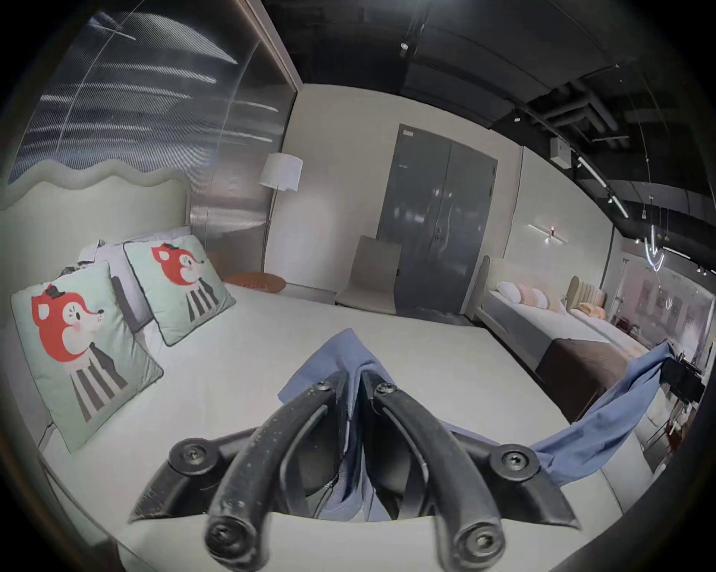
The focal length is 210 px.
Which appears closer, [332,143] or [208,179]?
[208,179]

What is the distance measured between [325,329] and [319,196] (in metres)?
1.989

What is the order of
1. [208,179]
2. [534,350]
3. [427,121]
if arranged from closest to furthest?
[208,179], [534,350], [427,121]

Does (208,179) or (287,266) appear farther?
(287,266)

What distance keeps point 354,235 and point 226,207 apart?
1.501m

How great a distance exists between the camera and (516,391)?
63.4cm

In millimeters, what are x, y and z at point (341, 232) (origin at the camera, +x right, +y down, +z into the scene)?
(-214, -657, 2532)

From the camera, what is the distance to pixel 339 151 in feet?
7.342

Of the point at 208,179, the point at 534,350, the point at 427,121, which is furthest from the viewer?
the point at 427,121

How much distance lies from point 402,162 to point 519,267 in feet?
7.228

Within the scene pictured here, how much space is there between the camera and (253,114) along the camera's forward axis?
1366 millimetres

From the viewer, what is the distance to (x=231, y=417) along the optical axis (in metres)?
0.383

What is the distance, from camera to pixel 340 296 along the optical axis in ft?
4.842

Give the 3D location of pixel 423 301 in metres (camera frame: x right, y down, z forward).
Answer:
(0.895, 0.217, 2.856)

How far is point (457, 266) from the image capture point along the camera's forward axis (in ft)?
8.848

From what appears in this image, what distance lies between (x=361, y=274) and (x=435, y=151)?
1.932 m

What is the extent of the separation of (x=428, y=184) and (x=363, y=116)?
1200 millimetres

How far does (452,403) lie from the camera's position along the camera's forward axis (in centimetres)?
57.5

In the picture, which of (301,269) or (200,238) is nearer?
(200,238)

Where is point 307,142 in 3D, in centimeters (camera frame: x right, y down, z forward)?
(-63.1, -178.0, 218.6)

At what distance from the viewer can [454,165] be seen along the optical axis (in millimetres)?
2275

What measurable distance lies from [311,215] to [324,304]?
1.691 meters

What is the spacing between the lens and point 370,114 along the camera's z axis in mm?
2085
